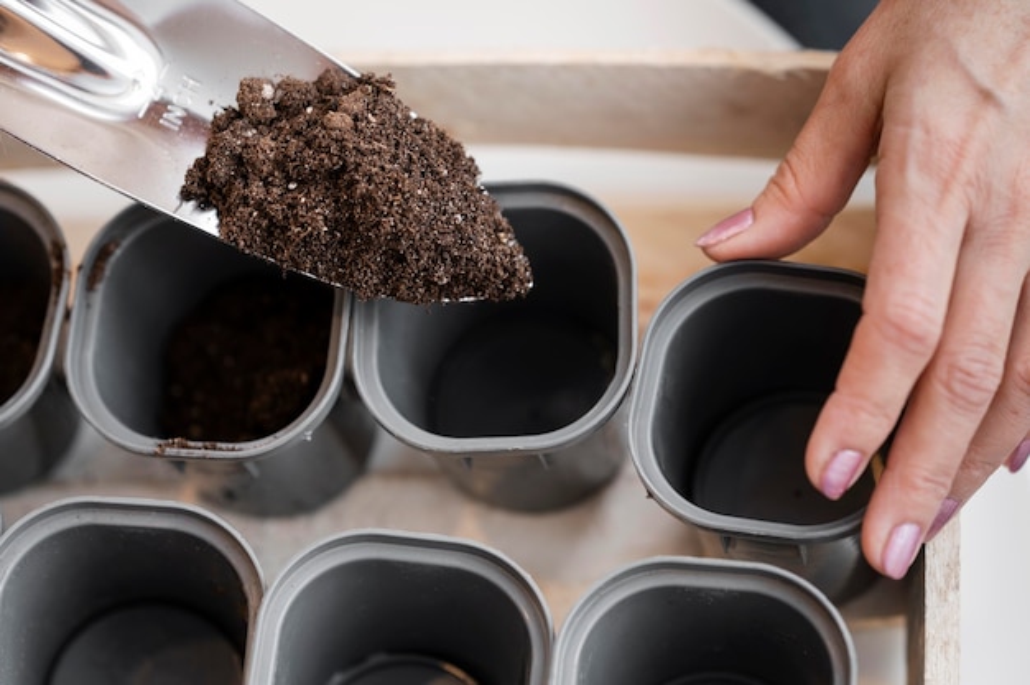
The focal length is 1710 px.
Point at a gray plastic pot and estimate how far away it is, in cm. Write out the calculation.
Position in the image: (752, 417)
Edge pixels: (726, 265), (779, 565)
Size in pixels = √((779 - 726)² + (565 - 265)²) = 305 px
Actual size ≈ 8.2 cm
Distance from the camera = focal length × actual size / size in pixels = 1710 × 8.2 / 305 = 46.0 cm
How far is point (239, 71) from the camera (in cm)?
43.9
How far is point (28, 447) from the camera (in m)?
0.47
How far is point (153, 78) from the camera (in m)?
0.43
